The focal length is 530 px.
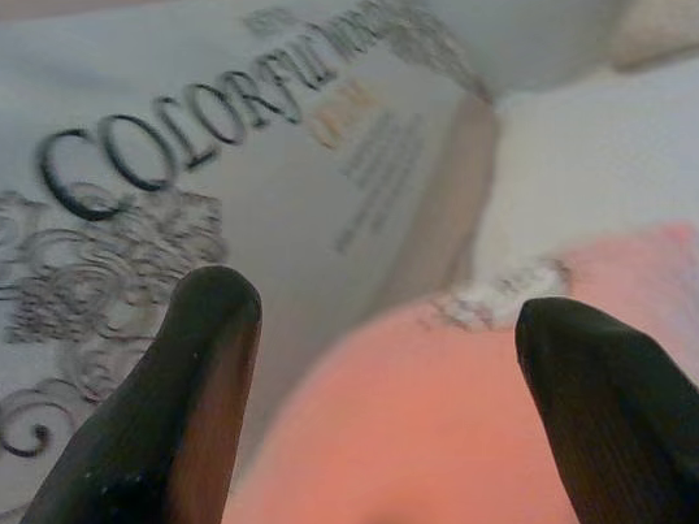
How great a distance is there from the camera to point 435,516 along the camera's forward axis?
0.543 feet

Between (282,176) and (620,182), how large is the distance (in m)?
0.384

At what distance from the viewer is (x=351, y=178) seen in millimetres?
523

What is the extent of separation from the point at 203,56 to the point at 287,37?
0.459 feet

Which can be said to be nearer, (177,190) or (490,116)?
(177,190)

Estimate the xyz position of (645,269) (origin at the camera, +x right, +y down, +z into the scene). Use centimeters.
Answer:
(14.1, 0.4, 25.1)

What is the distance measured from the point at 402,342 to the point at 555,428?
0.575 ft

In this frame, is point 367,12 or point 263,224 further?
point 367,12

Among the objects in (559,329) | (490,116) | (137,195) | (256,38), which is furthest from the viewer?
(490,116)

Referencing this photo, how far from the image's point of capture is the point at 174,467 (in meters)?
0.060

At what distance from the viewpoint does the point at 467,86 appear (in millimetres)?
877

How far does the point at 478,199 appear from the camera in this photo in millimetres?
680

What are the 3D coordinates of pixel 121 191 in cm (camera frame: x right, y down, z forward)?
(-13.8, -4.2, 31.6)

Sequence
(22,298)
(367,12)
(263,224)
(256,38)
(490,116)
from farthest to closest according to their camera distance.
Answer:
(490,116) > (367,12) > (256,38) > (263,224) > (22,298)

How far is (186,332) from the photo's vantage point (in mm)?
79

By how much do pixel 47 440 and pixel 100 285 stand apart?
82 millimetres

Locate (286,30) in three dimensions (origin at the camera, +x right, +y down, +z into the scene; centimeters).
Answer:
(-6.6, -24.1, 54.5)

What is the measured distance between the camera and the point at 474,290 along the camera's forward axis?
0.279 metres

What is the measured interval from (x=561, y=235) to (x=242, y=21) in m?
0.384

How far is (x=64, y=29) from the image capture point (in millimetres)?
338

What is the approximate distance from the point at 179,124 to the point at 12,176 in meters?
0.130

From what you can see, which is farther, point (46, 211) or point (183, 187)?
point (183, 187)

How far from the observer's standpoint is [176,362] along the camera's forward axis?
0.072 m
